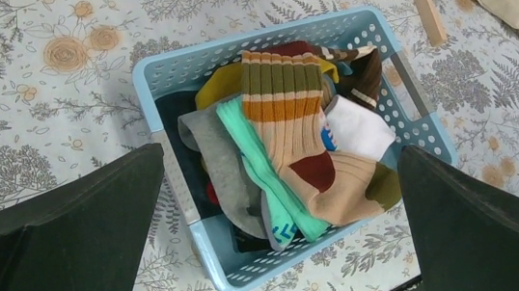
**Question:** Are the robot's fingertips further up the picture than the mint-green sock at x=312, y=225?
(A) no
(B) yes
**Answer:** B

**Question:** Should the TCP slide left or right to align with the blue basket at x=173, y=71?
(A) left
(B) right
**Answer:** A

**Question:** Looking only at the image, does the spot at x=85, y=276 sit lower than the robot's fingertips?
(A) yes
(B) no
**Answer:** A

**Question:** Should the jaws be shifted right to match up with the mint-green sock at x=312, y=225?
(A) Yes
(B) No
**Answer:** A

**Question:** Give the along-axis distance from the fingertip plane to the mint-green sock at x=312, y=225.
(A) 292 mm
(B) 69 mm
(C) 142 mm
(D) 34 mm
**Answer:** B

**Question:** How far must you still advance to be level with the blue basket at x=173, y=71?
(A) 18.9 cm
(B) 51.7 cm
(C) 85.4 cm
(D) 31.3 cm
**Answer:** A

